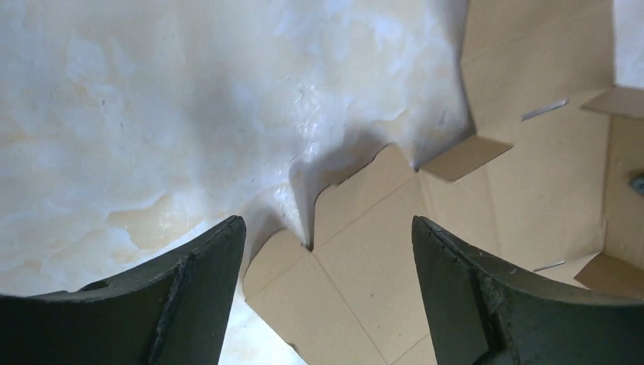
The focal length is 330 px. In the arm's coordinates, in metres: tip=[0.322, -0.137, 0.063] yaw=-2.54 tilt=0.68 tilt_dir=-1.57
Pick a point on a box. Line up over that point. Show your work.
Box: at (542, 204)
Spot straight below the gripper: (290, 189)
Offset right in the image ≈ 0.166 m
Offset up in the image ≈ -0.020 m
Image right, in the arm's axes = (cos(yaw), sin(yaw)) = (cos(-2.54), sin(-2.54)) = (-0.824, -0.566)
Image up, in the arm's axes = (-sin(yaw), cos(yaw)) = (0.566, -0.824)
Move = offset right × image right + offset up × image up = 0.166 × (-0.824, -0.566) + (-0.020) × (0.566, -0.824) = (-0.148, -0.077) m
Goal = tip + move = (0.322, -0.137) + (-0.148, -0.077) = (0.174, -0.214) m
Distance to move = √((-0.148)² + (-0.077)²) = 0.167 m
Lined up already (within 0.02 m)? 0.167 ≥ 0.02, so no
